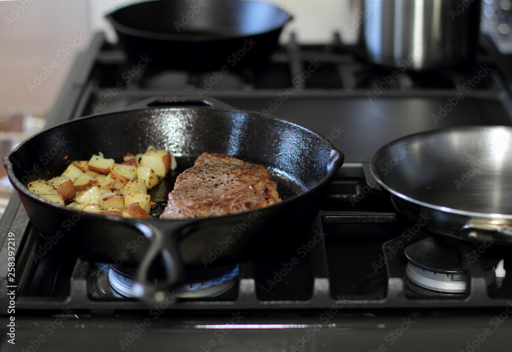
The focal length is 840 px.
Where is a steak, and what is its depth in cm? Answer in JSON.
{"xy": [219, 188], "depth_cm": 77.5}
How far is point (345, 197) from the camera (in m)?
0.848
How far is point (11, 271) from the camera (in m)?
0.698
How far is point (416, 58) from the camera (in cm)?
103.3
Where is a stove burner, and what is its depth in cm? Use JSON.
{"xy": [184, 290], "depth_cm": 71.1}
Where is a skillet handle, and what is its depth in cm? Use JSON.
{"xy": [179, 103], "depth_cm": 93.4}
